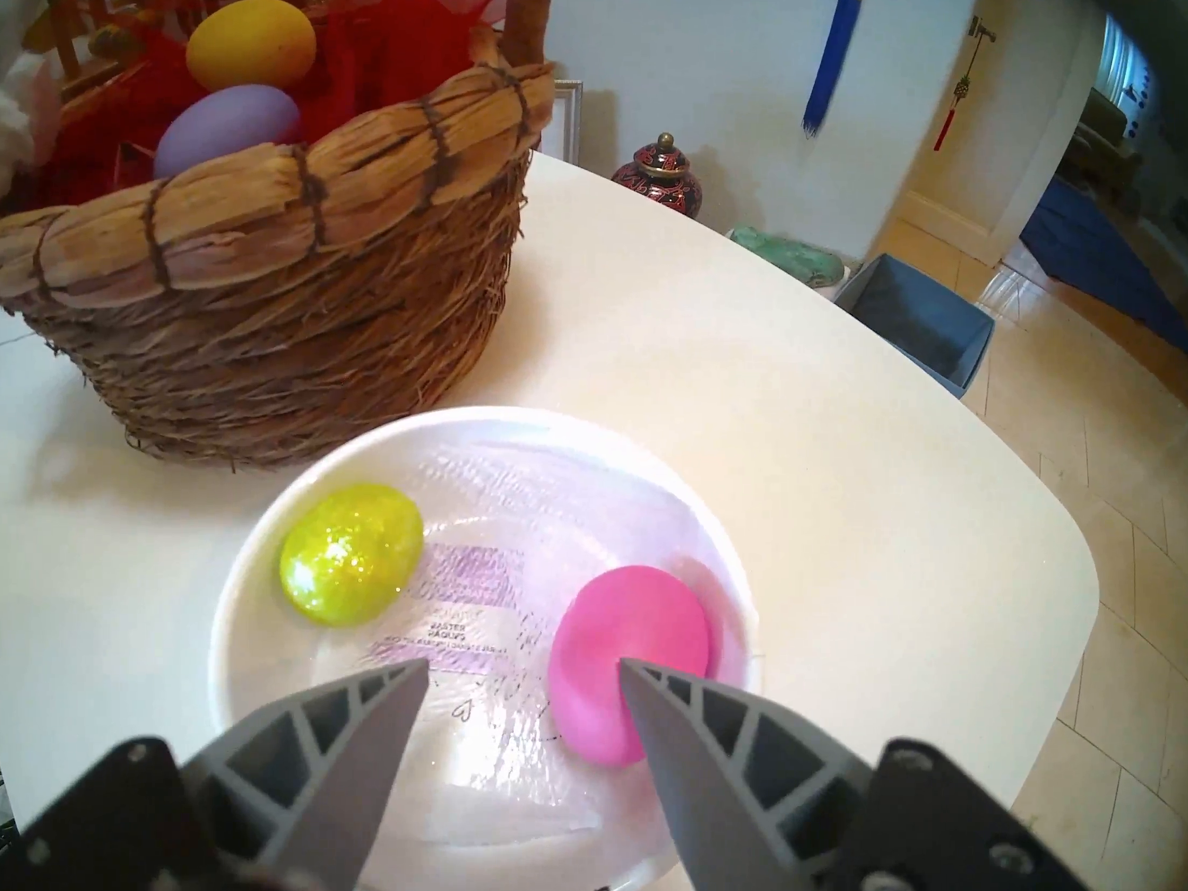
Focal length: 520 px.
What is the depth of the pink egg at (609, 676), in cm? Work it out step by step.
Physical size ≈ 5.1 cm
Edge pixels: (563, 738), (681, 581)
Size in pixels = √((681 − 563)² + (738 − 581)²) = 196 px
Distance = focal length × physical size ÷ size in pixels = 520 × 5.1 ÷ 196 = 13.5 cm
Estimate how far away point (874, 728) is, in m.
0.17
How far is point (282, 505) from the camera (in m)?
0.14
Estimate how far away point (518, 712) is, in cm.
15.7
